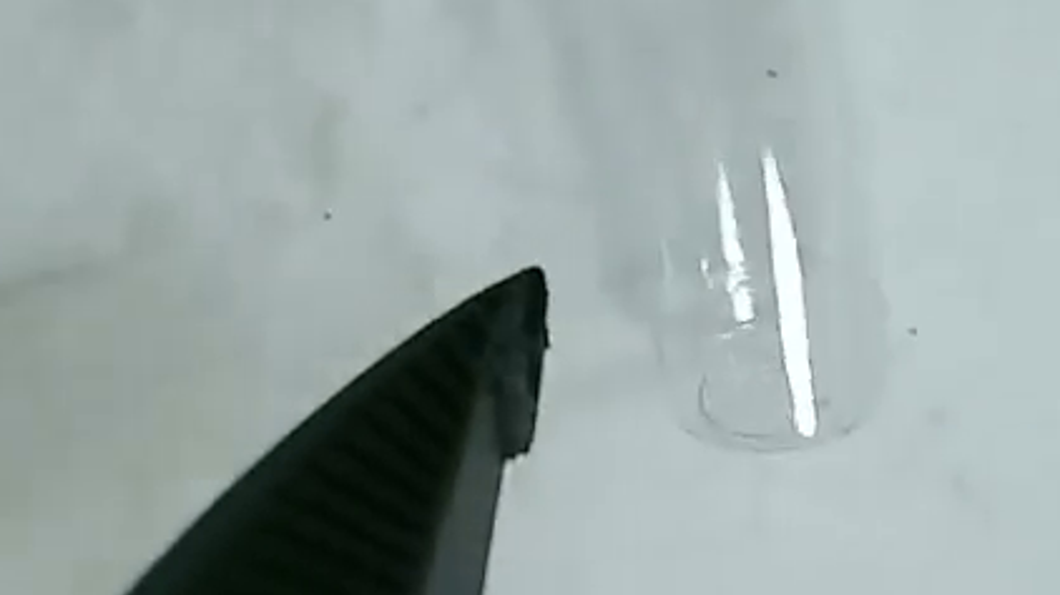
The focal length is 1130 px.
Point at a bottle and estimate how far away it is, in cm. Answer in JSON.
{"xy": [681, 23], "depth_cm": 21.1}
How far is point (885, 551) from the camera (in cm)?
25.5
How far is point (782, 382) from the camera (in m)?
0.238
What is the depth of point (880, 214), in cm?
23.0
